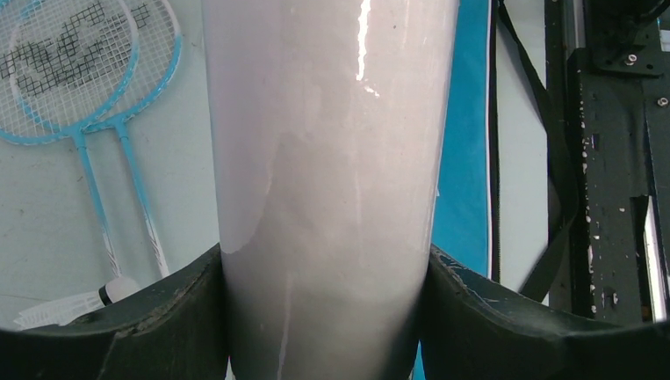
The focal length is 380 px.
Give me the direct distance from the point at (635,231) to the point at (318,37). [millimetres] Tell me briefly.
The estimated distance from the point at (318,37) to the point at (635,231) is 387 mm.

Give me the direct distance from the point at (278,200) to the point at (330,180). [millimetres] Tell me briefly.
The estimated distance from the point at (330,180) to the point at (278,200) is 13 mm.

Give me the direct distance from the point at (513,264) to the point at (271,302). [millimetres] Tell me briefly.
The estimated distance from the point at (271,302) to the point at (513,264) is 299 mm.

